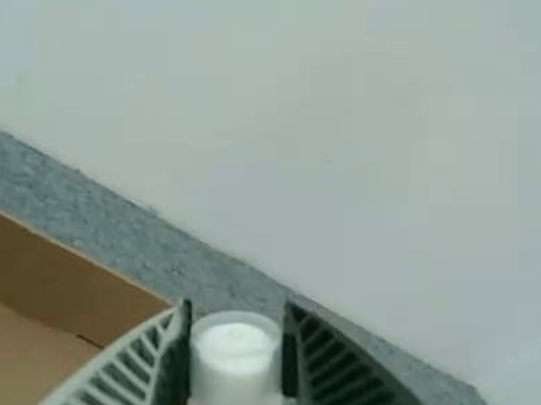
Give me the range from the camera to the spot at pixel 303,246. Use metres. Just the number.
0.690
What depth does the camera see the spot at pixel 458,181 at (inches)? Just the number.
25.7
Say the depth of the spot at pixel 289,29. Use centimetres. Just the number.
52.7
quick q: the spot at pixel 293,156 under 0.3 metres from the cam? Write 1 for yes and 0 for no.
0
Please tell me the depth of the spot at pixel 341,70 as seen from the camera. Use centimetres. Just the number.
55.5
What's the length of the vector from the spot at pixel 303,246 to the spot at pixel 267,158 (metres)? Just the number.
0.125
